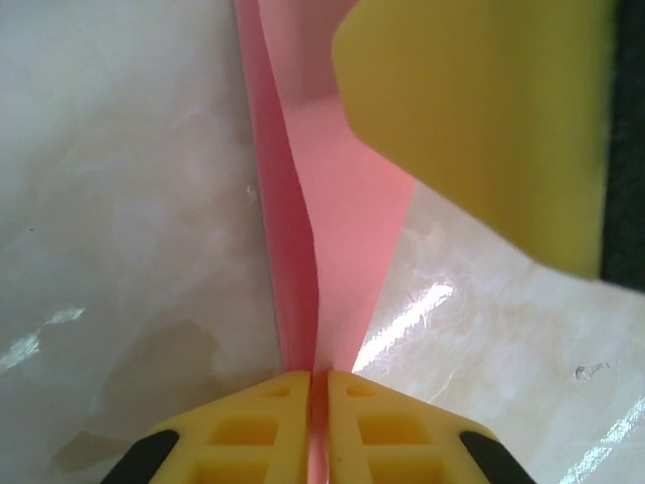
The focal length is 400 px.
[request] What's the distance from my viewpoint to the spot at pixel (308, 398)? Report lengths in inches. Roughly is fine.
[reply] 3
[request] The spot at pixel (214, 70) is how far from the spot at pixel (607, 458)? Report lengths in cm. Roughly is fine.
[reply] 17
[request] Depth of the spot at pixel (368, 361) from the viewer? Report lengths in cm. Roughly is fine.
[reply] 10
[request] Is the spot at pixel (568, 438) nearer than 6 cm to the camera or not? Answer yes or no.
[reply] No
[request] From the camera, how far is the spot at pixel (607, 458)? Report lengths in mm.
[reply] 135
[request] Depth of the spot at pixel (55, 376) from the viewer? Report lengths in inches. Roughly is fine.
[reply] 3
